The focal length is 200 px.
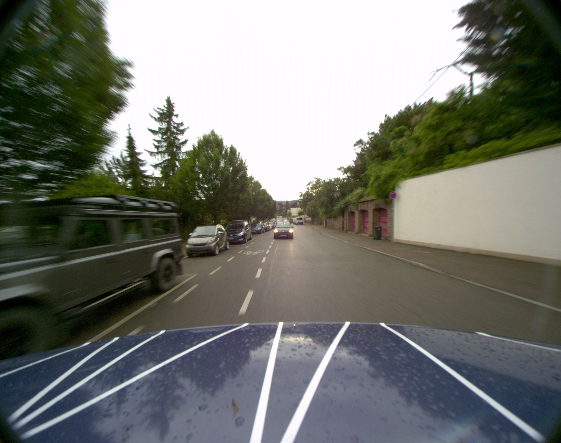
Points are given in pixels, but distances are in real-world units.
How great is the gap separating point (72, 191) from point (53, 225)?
2.37 metres

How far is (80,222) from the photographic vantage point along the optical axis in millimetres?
2967

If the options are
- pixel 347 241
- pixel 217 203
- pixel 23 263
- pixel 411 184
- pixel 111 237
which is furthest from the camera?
pixel 217 203

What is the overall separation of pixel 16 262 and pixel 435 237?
12.1 meters

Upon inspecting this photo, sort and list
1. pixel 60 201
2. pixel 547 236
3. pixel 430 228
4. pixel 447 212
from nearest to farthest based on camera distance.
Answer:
pixel 60 201
pixel 547 236
pixel 447 212
pixel 430 228

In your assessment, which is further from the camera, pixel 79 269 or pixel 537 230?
pixel 537 230

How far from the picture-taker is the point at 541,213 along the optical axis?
523 centimetres

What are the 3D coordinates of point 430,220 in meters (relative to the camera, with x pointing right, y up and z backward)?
(6.88, 0.16, -9.10)

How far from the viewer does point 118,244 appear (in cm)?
373

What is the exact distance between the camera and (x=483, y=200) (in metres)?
6.70

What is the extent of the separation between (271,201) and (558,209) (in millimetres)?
33761

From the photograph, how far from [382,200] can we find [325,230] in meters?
13.9

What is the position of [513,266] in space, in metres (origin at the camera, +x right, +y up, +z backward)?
(6.93, -1.28, -5.90)

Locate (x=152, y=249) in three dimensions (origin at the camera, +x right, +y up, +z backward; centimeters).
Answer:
(-295, -58, -450)

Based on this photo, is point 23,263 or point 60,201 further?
point 60,201

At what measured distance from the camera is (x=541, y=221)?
17.2 feet

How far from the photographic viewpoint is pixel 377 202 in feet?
47.9

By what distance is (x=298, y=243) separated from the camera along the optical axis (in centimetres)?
1441

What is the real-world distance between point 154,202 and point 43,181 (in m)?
13.1

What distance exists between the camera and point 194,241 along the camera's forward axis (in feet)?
31.3

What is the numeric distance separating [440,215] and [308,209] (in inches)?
1778

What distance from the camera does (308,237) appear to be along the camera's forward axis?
19.3 m

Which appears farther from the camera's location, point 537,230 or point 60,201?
point 537,230
